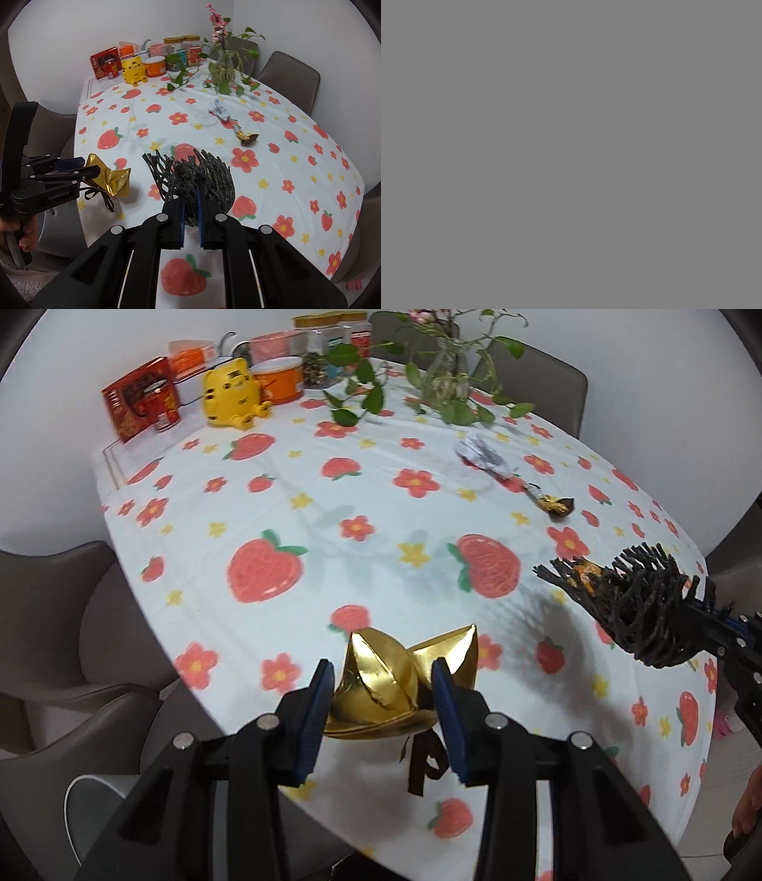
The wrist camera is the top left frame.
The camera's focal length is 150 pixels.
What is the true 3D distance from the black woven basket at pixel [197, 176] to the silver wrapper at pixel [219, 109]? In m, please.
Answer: approximately 0.305 meters
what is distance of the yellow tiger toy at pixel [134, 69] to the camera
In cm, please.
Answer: approximately 53.2 centimeters
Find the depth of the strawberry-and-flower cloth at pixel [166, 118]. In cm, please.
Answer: approximately 41.1 centimeters
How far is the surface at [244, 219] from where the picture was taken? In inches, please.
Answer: approximately 9.4 inches
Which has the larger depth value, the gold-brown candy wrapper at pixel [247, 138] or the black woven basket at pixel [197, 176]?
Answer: the gold-brown candy wrapper
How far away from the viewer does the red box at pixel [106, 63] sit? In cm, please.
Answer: approximately 58.2 centimeters
